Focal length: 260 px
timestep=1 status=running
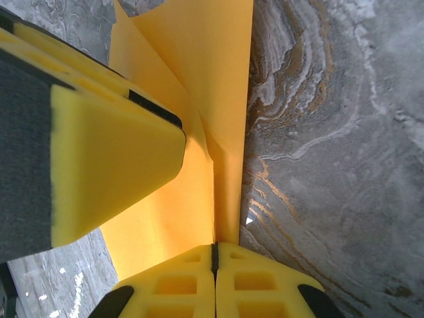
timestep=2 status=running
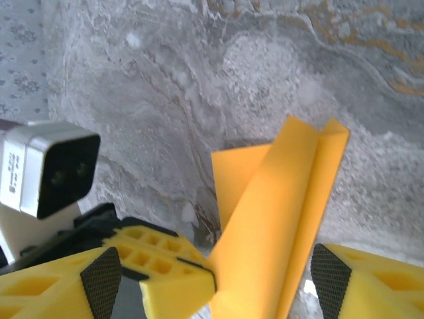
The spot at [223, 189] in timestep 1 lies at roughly 3.5 inches from the camera.
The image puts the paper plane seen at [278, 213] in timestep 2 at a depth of 4.7 inches.
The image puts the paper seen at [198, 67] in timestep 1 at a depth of 3.7 inches.
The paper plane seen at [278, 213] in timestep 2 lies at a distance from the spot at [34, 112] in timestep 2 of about 27.4 inches.
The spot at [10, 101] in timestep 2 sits 23.2 inches from the camera.
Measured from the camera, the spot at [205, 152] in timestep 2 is 7.3 inches away.
